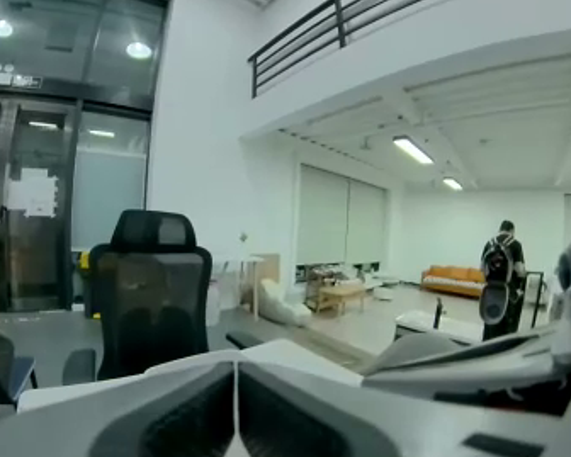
> Which of the spot at (401,182) and the spot at (328,65) is at the greater distance from the camera? Reply in plain English.
The more distant is the spot at (401,182).
> Which of the spot at (192,338) and the spot at (325,31) is at the greater distance from the camera? Reply in plain English.
The more distant is the spot at (325,31).
> Which of the spot at (55,260) and the spot at (174,270) is at the greater distance from the camera? Reply in plain English.
The more distant is the spot at (55,260).
> Depth of the spot at (303,306) from the viewer? Reply in plain English.
It's about 3.46 metres away.
